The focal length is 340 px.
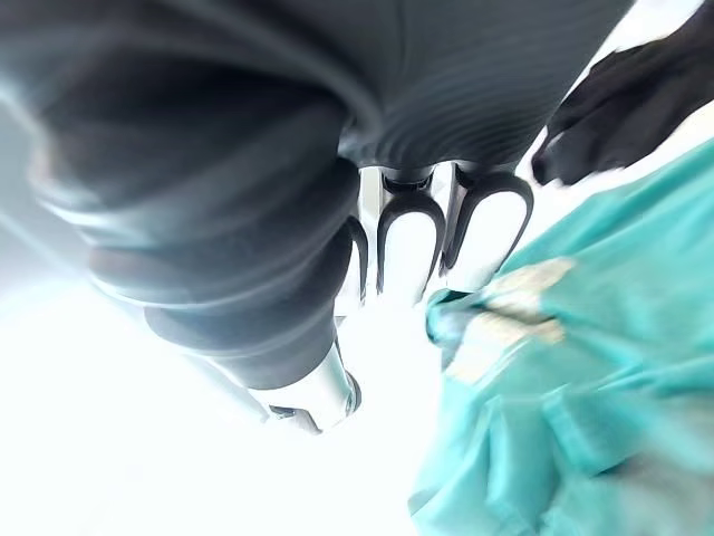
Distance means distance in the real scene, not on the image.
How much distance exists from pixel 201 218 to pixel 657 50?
469 mm

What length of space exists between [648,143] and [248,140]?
37.8 centimetres

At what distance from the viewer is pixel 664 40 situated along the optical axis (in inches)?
12.26

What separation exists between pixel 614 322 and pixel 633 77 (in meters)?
0.307

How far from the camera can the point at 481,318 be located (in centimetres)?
25.4

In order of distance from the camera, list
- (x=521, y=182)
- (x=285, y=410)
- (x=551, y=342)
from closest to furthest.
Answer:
(x=521, y=182) → (x=285, y=410) → (x=551, y=342)

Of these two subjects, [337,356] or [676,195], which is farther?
[676,195]

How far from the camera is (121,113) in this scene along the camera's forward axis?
0.122 ft

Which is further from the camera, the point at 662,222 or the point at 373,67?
the point at 662,222

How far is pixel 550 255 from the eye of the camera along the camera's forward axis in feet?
0.893

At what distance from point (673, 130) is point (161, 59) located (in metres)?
0.397

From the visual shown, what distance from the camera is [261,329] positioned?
6.5 cm

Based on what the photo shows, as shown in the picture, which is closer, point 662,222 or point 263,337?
point 263,337

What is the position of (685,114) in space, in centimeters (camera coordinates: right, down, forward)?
(28.5, -14.2, 27.6)

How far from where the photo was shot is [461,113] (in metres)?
0.061

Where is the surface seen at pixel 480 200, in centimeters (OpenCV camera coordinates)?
(3.3, -2.1, 8.4)

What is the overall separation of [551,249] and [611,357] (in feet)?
0.429

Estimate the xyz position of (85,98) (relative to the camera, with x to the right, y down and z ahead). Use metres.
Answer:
(-0.029, -0.020, 0.036)

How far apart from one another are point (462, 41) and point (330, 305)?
51 mm

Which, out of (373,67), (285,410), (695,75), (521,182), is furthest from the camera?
(695,75)

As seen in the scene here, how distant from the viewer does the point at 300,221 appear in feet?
0.178

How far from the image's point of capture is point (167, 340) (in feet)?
0.201

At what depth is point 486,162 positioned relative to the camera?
79 mm
